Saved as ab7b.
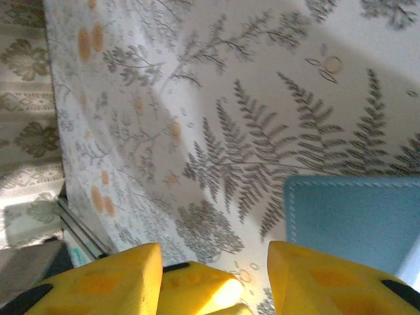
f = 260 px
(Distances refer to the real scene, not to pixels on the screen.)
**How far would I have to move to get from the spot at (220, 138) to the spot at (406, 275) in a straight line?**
119mm

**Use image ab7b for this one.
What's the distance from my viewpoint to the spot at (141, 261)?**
75mm

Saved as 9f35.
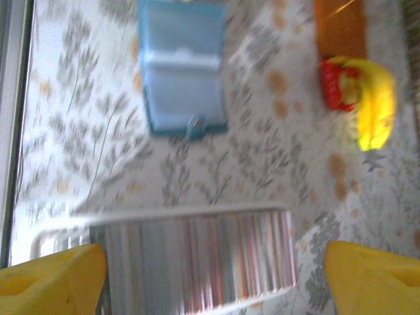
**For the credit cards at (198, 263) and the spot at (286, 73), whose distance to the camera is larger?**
the spot at (286, 73)

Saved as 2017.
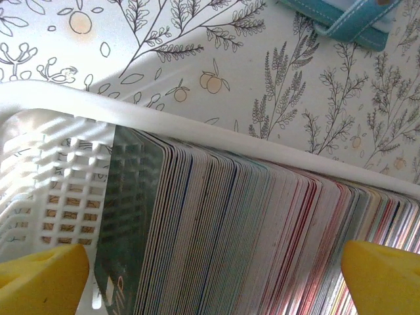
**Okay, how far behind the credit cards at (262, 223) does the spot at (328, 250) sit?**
24mm

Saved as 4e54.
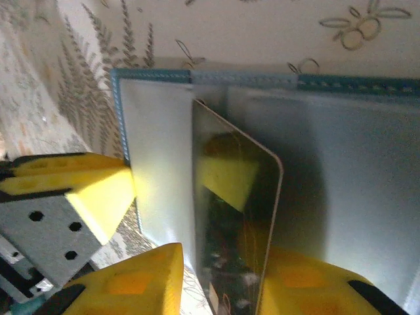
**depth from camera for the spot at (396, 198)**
66mm

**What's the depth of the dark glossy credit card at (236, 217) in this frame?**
86mm

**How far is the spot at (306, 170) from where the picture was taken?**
81mm

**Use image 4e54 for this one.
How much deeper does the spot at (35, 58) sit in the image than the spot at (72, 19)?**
69mm

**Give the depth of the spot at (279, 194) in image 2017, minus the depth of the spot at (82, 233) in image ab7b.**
-334mm

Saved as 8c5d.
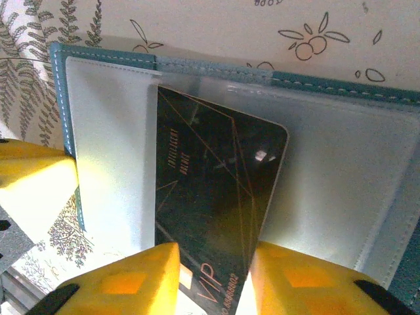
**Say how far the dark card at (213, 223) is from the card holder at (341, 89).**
60mm

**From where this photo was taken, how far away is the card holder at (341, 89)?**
74mm

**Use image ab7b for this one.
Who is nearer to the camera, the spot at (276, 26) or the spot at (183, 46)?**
the spot at (276, 26)

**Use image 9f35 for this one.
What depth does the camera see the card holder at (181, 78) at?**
310mm

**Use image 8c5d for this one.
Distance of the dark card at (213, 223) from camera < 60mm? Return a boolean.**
false

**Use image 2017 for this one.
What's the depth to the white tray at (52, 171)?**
122mm

